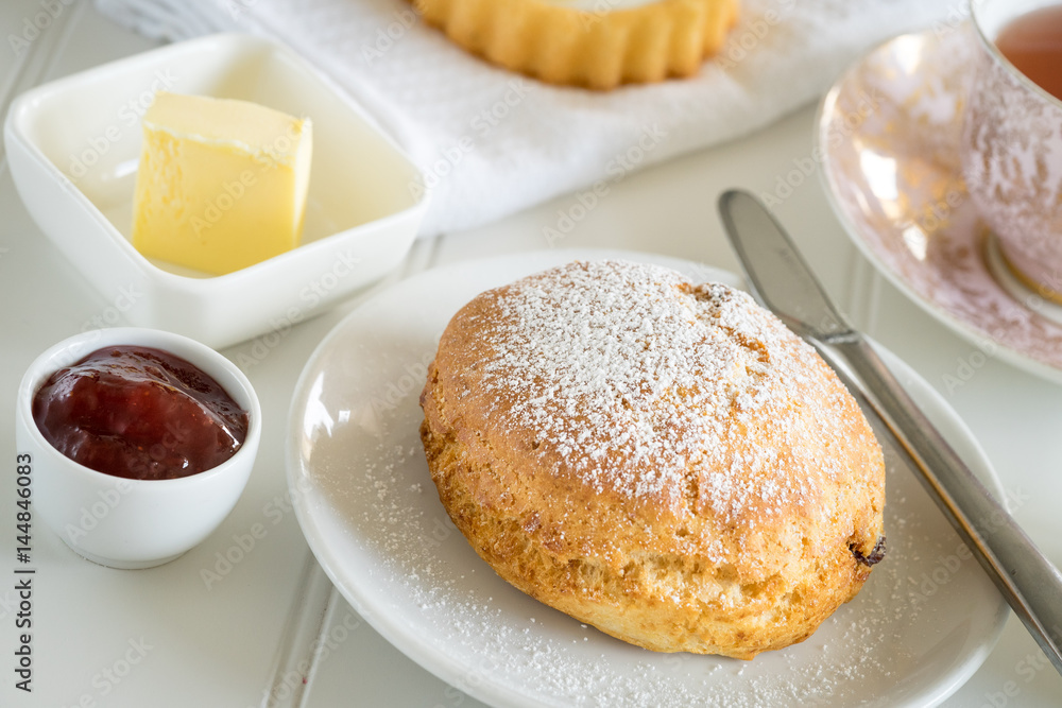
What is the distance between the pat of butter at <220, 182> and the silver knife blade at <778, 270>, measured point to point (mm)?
155

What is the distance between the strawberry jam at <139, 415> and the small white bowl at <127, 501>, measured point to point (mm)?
18

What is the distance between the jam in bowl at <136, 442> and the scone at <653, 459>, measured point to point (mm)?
108

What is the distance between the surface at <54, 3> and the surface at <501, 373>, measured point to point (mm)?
248

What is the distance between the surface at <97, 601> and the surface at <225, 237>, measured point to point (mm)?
115

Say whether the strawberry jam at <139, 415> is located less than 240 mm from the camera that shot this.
Nope

